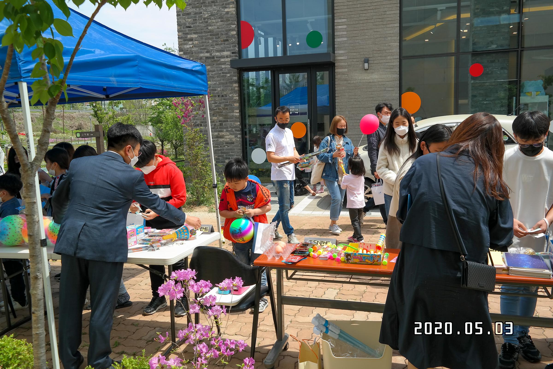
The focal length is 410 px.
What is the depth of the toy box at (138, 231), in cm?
377.7
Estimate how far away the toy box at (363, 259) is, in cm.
290.0
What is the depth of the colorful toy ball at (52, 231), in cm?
359.2
